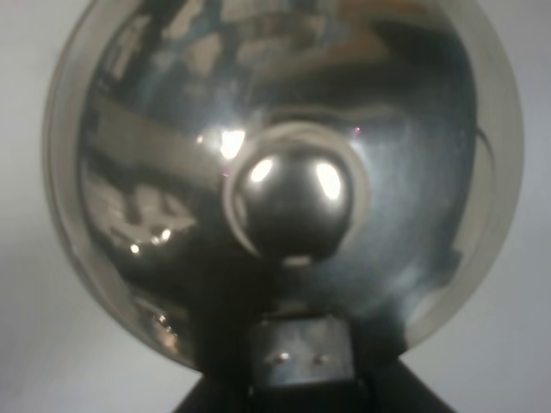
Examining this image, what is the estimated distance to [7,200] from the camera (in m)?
0.183

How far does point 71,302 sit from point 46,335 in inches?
0.71

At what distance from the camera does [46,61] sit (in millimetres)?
167

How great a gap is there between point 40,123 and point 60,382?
0.137 meters

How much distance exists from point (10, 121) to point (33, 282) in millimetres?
71

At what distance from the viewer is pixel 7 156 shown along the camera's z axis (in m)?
0.175

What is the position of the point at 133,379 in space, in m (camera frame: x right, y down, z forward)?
(-0.078, 0.093, 0.287)

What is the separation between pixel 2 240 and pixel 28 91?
5.7cm

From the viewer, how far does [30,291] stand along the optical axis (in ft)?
0.694

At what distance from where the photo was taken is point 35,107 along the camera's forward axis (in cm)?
17.3

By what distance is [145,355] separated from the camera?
0.283 m

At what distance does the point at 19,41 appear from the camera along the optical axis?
159 mm

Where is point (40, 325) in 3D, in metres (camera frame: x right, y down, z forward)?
(-0.100, 0.050, 0.225)

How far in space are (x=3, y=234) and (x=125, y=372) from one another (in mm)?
120

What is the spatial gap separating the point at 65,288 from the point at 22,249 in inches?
1.23

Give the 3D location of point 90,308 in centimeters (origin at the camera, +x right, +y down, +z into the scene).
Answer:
(-8.4, 4.5, 23.9)

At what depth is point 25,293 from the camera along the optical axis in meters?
0.211

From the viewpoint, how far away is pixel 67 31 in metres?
0.167
